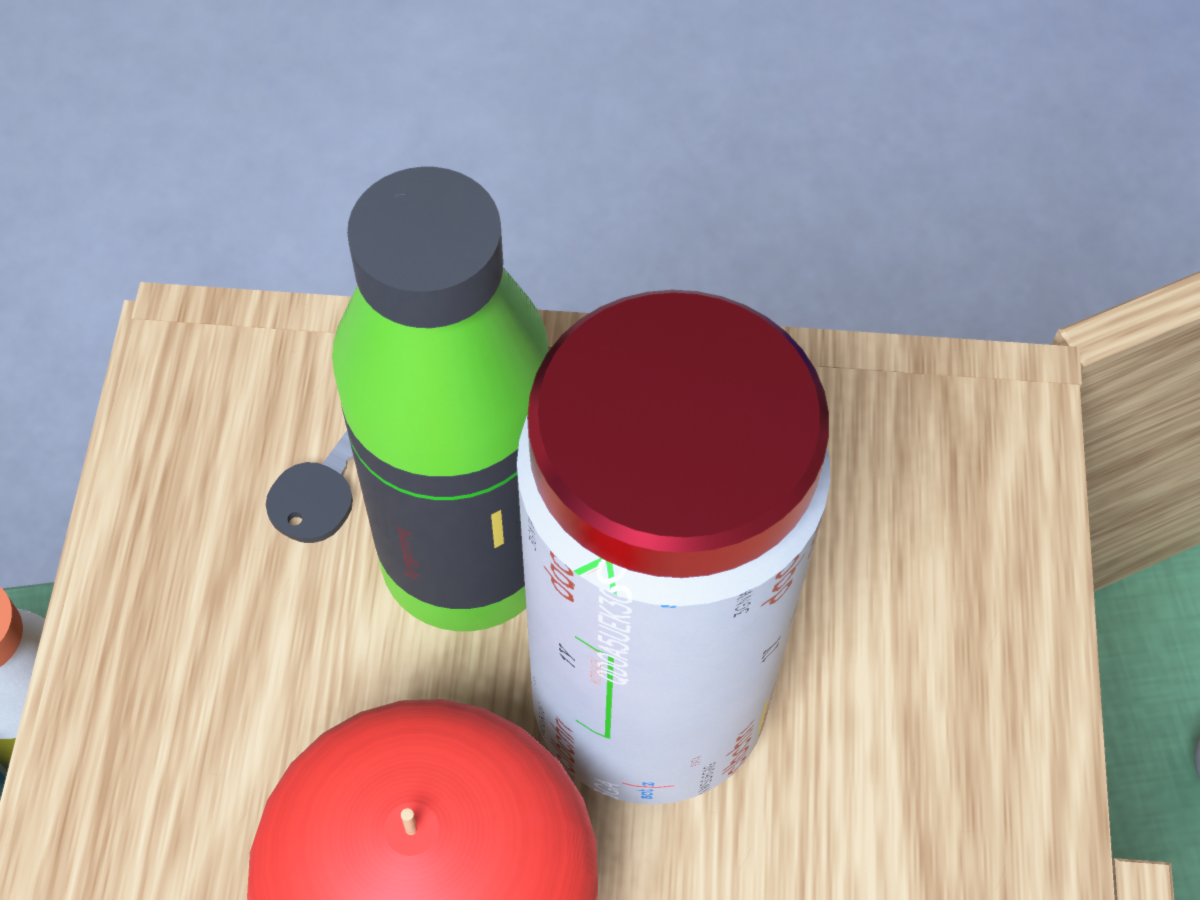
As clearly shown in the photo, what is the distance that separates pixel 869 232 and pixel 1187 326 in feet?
3.989

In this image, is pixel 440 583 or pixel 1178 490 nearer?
pixel 440 583

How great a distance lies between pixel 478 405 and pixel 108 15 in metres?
1.615

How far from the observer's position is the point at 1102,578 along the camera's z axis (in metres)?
0.705

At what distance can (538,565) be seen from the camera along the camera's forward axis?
0.341m

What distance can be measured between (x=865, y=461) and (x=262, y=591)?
0.554ft

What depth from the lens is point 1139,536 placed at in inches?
26.64

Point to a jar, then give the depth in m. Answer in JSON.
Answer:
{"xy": [666, 536], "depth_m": 0.305}

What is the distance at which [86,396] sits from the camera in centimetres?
160.9

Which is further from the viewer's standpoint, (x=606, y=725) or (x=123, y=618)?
(x=123, y=618)

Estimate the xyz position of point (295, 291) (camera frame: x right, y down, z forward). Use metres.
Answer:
(-0.293, -0.153, 1.667)

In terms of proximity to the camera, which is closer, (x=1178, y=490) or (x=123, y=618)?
(x=123, y=618)

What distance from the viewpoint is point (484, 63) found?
1806 millimetres

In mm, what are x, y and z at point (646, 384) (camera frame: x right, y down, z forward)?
(9, -12, 320)

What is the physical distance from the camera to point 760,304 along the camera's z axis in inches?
65.58

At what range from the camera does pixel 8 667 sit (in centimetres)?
57.3

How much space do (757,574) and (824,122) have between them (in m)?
1.508

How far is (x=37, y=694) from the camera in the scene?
447 millimetres
